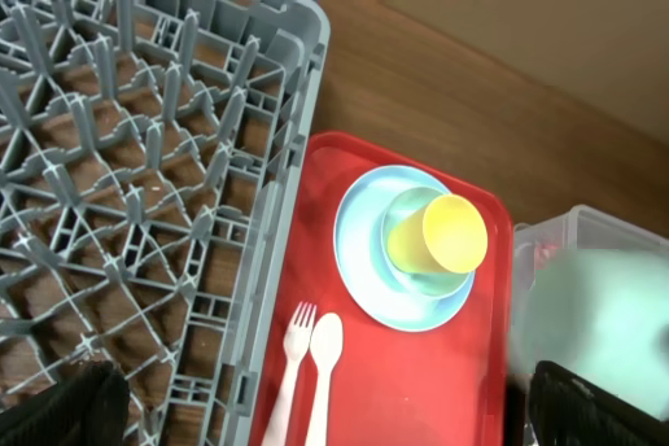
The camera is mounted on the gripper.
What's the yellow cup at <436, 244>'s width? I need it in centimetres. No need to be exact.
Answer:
Approx. 9 centimetres
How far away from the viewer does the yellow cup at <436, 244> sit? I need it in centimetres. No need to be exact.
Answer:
Approx. 39 centimetres
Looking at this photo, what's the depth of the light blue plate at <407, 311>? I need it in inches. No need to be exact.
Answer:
Approx. 18 inches
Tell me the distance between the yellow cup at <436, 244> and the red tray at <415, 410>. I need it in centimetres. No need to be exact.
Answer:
Approx. 19 centimetres
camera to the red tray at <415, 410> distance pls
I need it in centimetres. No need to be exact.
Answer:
Approx. 44 centimetres
